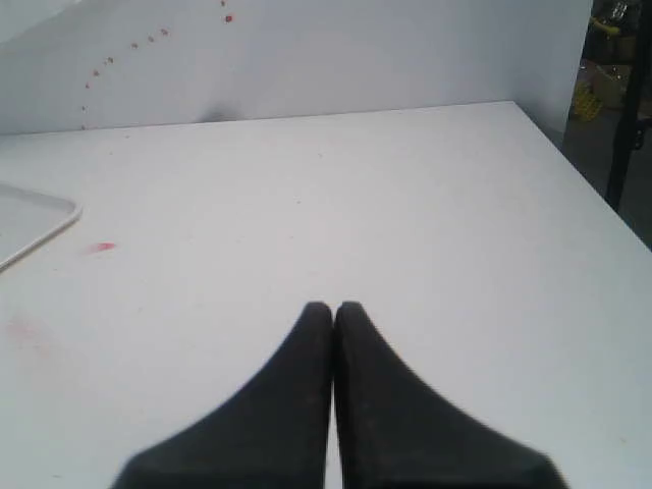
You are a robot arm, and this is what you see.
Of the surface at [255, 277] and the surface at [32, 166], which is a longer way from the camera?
The surface at [32, 166].

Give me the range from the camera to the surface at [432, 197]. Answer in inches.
20.5 in.

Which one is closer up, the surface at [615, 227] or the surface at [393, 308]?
The surface at [393, 308].

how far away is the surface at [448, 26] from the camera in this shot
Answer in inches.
26.3 in.

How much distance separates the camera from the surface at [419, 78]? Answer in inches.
27.9 in.

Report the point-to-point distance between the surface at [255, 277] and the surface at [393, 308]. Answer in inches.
4.7 in.

